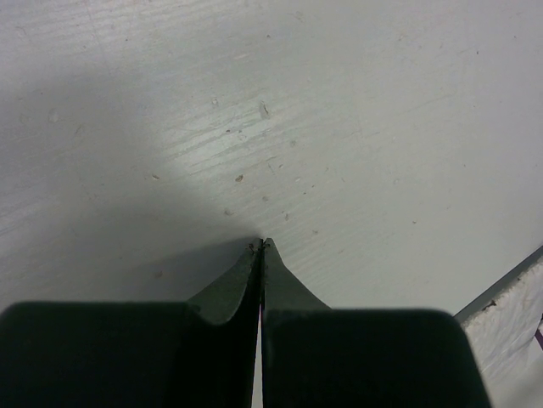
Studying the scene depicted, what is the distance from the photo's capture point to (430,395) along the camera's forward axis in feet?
0.10

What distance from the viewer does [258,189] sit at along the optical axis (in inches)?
5.57

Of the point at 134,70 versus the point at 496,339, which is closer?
the point at 134,70

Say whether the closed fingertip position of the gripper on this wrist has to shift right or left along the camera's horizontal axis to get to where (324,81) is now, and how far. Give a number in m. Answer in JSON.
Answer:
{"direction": "right", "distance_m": 0.028}

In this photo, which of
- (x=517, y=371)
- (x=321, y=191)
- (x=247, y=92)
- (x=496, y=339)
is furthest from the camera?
(x=517, y=371)

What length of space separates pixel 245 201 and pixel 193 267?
0.114 ft

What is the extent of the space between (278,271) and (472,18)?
0.17 metres

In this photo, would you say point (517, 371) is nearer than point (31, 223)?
No

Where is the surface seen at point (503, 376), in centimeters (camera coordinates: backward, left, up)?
(-36.2, -25.1, -18.8)

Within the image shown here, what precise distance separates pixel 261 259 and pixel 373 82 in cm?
9.7

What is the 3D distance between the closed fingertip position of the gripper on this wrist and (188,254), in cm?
3.1

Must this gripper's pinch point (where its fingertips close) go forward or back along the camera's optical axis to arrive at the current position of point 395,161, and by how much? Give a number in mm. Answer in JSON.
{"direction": "forward", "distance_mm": 29}

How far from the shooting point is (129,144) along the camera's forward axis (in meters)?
0.11

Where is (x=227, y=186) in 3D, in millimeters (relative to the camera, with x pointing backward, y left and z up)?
(-134, 20, 8)

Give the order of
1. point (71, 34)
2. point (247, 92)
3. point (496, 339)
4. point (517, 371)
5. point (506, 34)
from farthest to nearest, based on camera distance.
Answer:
point (517, 371) → point (496, 339) → point (506, 34) → point (247, 92) → point (71, 34)

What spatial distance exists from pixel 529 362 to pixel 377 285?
333 millimetres

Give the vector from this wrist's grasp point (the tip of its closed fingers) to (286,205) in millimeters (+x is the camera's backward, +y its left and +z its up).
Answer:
(-3, -12, 25)

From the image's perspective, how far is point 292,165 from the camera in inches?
5.74

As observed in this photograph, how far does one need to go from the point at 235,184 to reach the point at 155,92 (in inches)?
1.79

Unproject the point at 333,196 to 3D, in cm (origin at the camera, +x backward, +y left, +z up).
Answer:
(-16.3, -2.8, 0.5)

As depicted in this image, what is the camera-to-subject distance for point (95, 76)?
10.1 cm

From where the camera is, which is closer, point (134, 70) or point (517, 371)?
point (134, 70)

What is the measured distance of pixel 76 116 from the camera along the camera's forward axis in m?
0.10

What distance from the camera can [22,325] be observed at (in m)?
0.03

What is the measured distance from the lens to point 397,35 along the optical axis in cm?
15.1

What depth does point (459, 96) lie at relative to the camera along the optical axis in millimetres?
185

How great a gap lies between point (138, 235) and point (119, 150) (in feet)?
0.10
